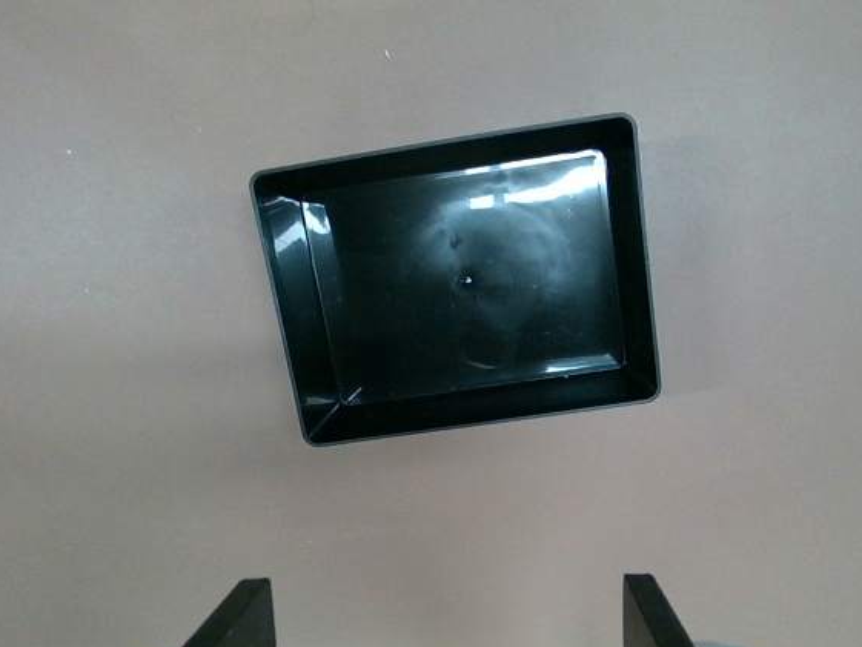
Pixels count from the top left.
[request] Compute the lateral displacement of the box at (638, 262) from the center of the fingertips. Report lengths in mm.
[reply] right 149
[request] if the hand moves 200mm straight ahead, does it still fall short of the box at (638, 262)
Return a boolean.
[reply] True
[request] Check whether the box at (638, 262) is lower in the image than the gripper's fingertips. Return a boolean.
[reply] False
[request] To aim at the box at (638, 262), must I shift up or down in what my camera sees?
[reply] up
